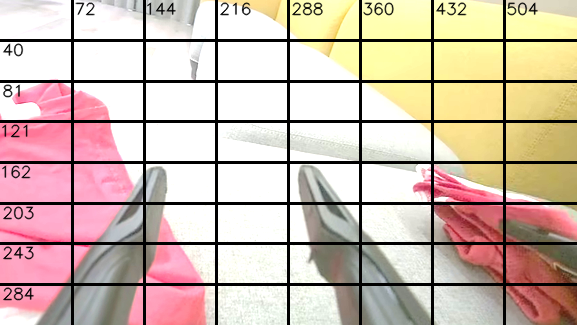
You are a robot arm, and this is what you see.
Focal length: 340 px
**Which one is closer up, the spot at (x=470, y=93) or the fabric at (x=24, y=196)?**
The fabric at (x=24, y=196)

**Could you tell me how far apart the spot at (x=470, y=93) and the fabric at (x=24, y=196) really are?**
0.929 m

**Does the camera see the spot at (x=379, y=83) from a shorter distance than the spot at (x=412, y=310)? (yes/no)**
No

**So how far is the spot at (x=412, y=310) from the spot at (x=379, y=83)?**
1.235 m

